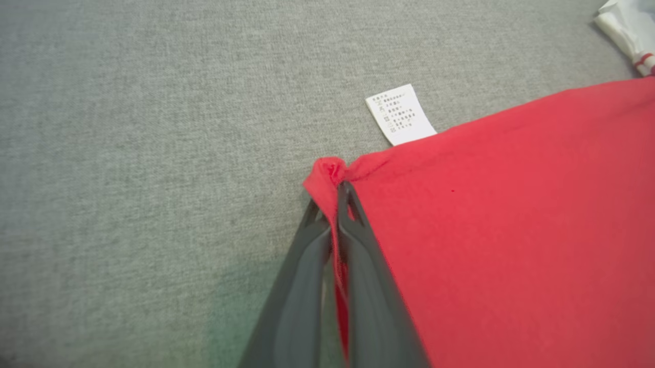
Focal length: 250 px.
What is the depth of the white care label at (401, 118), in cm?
13.4
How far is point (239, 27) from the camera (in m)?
0.13
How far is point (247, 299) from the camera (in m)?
0.09
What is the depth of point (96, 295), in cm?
8.4
